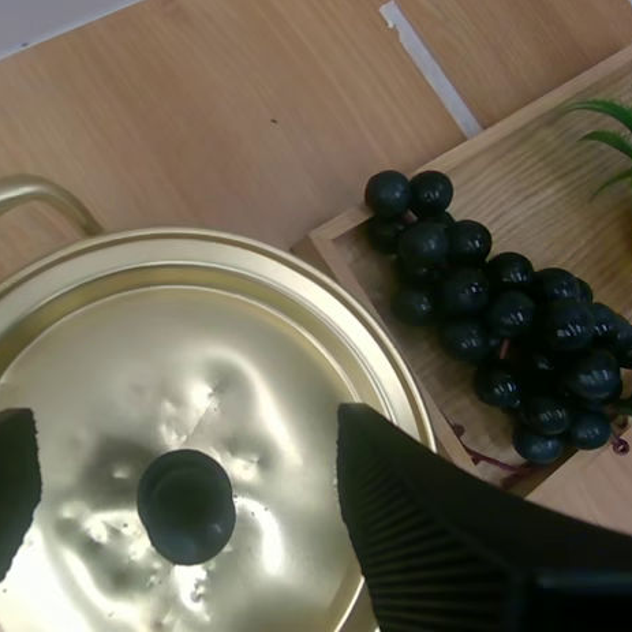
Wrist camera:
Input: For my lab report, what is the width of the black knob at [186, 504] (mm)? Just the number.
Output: 25
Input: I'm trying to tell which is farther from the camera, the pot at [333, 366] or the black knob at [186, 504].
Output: pot
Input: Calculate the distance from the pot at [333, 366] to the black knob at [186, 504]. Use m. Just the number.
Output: 0.073
